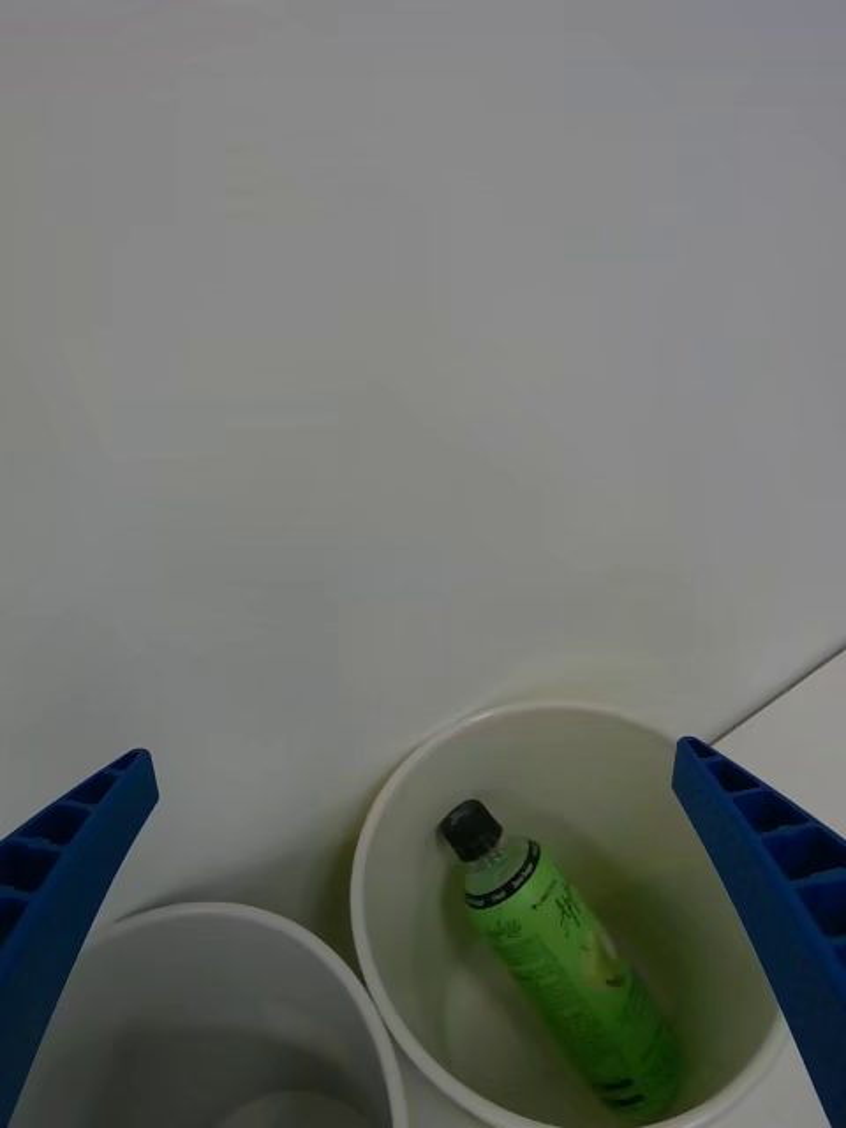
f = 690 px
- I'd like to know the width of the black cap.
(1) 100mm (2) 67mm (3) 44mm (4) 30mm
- (4)
